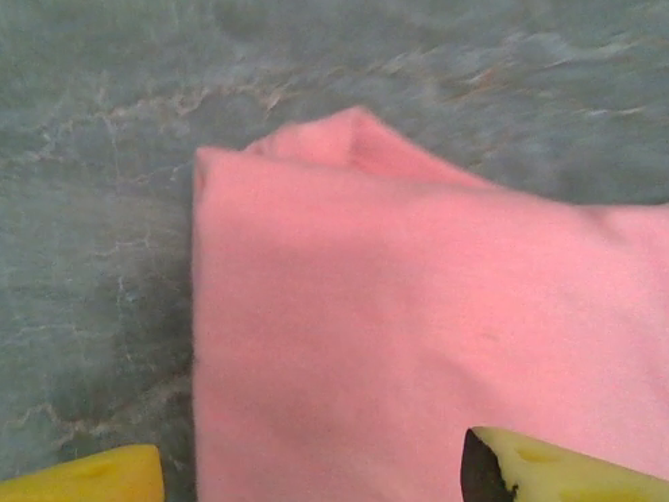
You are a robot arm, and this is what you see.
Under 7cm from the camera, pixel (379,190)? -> No
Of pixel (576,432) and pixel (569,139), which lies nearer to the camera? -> pixel (576,432)
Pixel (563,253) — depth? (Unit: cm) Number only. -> 15.2
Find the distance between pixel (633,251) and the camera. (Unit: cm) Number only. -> 15.9
